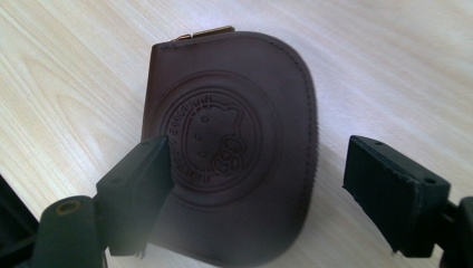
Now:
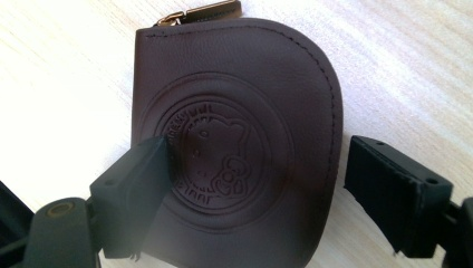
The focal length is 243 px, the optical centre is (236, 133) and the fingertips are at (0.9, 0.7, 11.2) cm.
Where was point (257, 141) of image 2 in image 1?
[250, 122]
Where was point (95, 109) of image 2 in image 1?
[110, 117]
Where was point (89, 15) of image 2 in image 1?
[115, 42]
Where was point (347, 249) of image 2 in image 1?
[342, 246]
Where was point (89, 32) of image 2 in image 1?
[113, 55]
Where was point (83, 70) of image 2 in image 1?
[103, 85]
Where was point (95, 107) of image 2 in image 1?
[110, 115]
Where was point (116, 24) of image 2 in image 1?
[136, 48]
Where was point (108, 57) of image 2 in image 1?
[127, 73]
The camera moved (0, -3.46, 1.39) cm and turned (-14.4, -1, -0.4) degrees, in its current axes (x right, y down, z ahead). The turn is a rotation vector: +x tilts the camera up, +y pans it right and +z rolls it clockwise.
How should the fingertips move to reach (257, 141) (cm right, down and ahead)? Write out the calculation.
In image 1: (250, 122)
Lens distortion: small
Without the rotation = (250, 122) rotated by (14.4, 1, 0.4) degrees = (255, 59)
Shift in y = 59 - 141 = -82 px
Pixels from centre = 59 - 133 = -74 px
Depth = (focal length × move down - pixels from centre × move ahead) / shift = (243 × (-3.46) - (-74) × 1.39) / (-82) = (-840.78 - (-102.86)) / (-82) = -737.92 / (-82) = 9.0 cm
Right of the camera = (x - centre x) × depth / focal length = (257 - 236) × 9.0 / 243 = 0.8 cm
Down from the camera = (y - centre y) × depth / focal length = (141 - 133) × 9.0 / 243 = 0.3 cm
Offset = (right, down, depth) - fingertips = (0.8, 0.3, 9.0) - (0.9, 0.7, 11.2) = (-0.1, -0.4, -2.2) cm
Between the fingers? maybe
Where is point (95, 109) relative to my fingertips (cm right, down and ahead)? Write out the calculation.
In image 1: (110, 117)
Lens distortion: small
Without the rotation = (110, 117) rotated by (14.4, 1, 0.4) degrees = (110, 53)
Shift in y = 53 - 109 = -56 px
Pixels from centre = 53 - 133 = -80 px
Depth = (focal length × move down - pixels from centre × move ahead) / shift = (243 × (-3.46) - (-80) × 1.39) / (-56) = (-840.78 - (-111.2)) / (-56) = -729.58 / (-56) = 13.0 cm
Right of the camera = (x - centre x) × depth / focal length = (95 - 236) × 13.0 / 243 = -7.5 cm
Down from the camera = (y - centre y) × depth / focal length = (109 - 133) × 13.0 / 243 = -1.3 cm
Offset = (right, down, depth) - fingertips = (-7.5, -1.3, 13.0) - (0.9, 0.7, 11.2) = (-8.4, -2.0, 1.8) cm
Between the fingers? no
